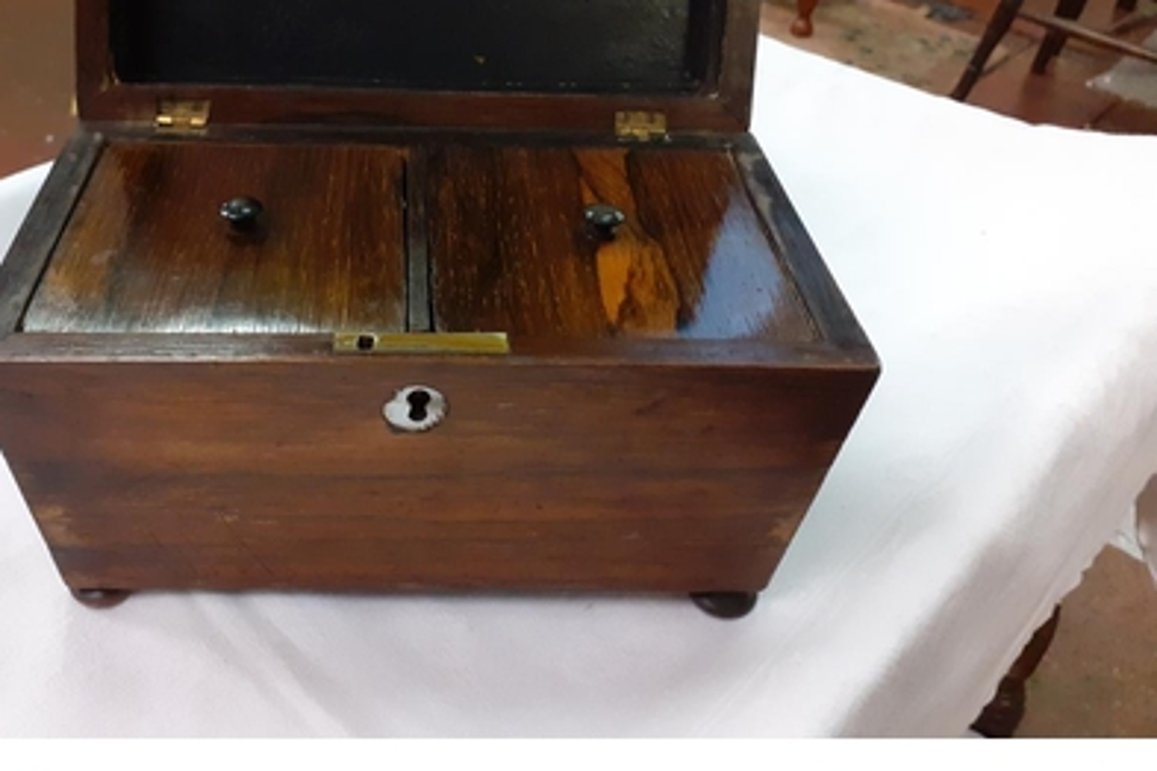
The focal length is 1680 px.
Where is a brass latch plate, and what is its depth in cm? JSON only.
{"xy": [422, 342], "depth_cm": 41.9}
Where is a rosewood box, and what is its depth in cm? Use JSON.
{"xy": [413, 178], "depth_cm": 49.2}
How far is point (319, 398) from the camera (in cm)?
42.1
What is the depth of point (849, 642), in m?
0.448
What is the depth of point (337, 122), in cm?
51.0
